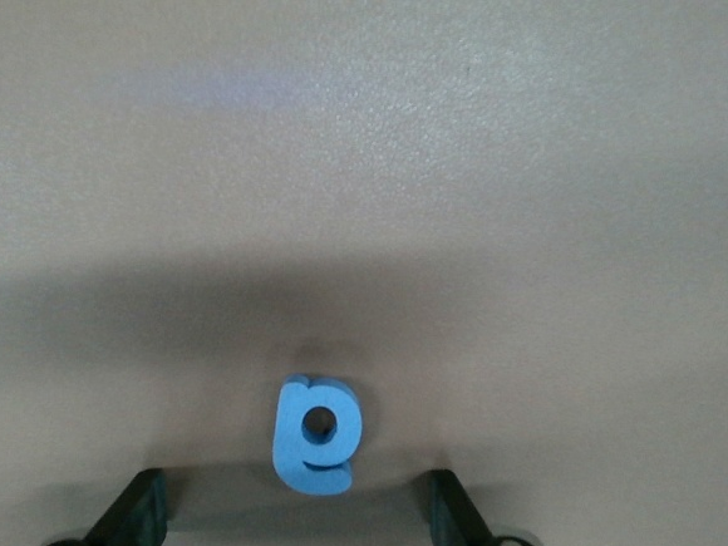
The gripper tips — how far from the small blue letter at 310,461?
Approximately 3.4 centimetres
